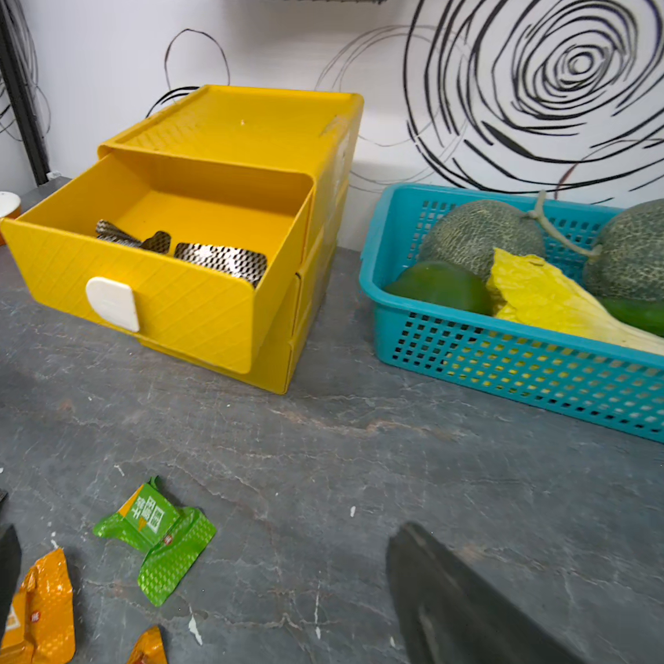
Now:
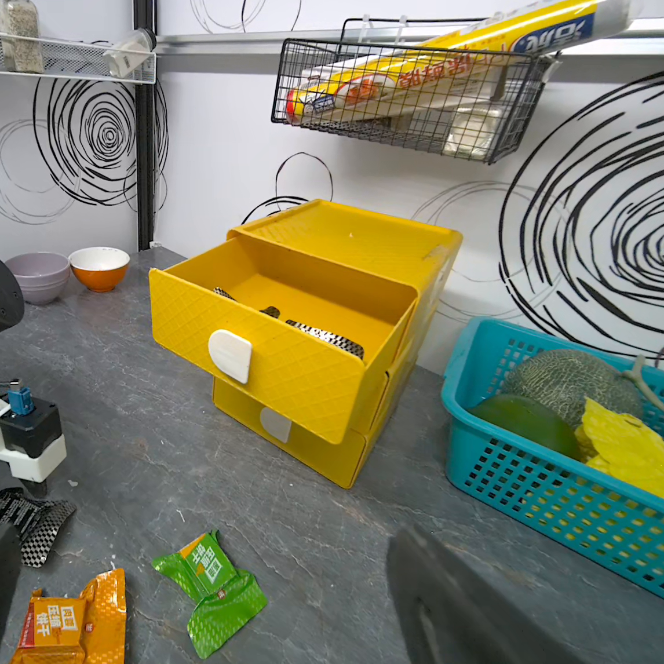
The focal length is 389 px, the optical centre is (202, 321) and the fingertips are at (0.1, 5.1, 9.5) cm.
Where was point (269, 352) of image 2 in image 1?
[154, 291]
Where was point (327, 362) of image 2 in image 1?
[215, 291]
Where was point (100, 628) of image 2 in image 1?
[47, 614]
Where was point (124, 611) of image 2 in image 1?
[69, 588]
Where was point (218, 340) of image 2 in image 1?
[95, 290]
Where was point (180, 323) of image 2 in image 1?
[54, 276]
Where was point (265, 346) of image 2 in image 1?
[148, 286]
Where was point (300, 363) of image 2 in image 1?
[188, 297]
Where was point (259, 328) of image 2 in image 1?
[136, 266]
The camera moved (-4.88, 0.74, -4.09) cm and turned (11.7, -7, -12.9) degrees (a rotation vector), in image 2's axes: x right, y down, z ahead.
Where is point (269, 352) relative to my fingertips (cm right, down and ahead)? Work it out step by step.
Same point in image 1: (154, 291)
Lens distortion: small
Corrected for the turn = (154, 291) rotated by (-11.7, 7, 12.9) degrees = (200, 365)
Shift in x = 200 − 269 = -69 px
Pixels from centre = 200 − 202 = -2 px
Depth = (focal length × move right − pixels from centre × move ahead) / shift = (389 × (-4.88) − (-2) × (-4.09)) / (-69) = (-1898.32 − 8.18) / (-69) = -1906.5 / (-69) = 27.6 cm
Right of the camera ≈ 4.8 cm
Down from the camera ≈ 2.0 cm
Offset = (right, down, depth) − fingertips = (4.8, 2.0, 27.6) − (0.1, 5.1, 9.5) = (4.7, -3.1, 18.1) cm
If I closed now, would that point be between the fingertips? no
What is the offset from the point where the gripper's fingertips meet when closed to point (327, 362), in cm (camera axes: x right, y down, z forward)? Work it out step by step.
Same point in image 1: (215, 291)
Lens distortion: small
Corrected for the turn = (215, 291) rotated by (-11.7, 7, 12.9) degrees = (260, 379)
Shift in x = 260 − 327 = -67 px
Pixels from centre = 260 − 202 = 58 px
Depth = (focal length × move right − pixels from centre × move ahead) / shift = (389 × (-4.88) − 58 × (-4.09)) / (-67) = (-1898.32 − (-237.22)) / (-67) = -1661.1 / (-67) = 24.8 cm
Right of the camera = (x − centre x) × depth / focal length = (327 − 202) × 24.8 / 389 = 8.0 cm
Down from the camera = (y − centre y) × depth / focal length = (362 − 321) × 24.8 / 389 = 2.6 cm
Offset = (right, down, depth) − fingertips = (8.0, 2.6, 24.8) − (0.1, 5.1, 9.5) = (7.9, -2.5, 15.3) cm
If I closed now, would that point be between the fingertips? no
